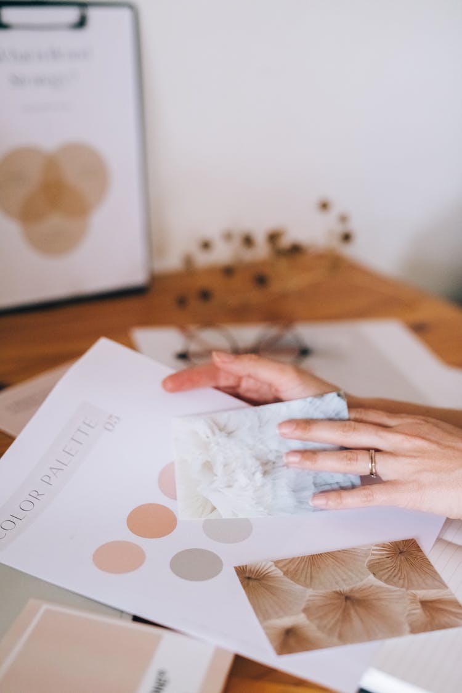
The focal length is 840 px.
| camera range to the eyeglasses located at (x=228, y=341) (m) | 0.833 |
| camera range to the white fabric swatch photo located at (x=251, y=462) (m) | 0.627 |
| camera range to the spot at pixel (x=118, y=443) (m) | 0.625 |
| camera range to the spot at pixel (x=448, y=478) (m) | 0.618 |
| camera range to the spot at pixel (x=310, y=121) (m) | 0.938 |
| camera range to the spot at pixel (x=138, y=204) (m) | 0.856 |
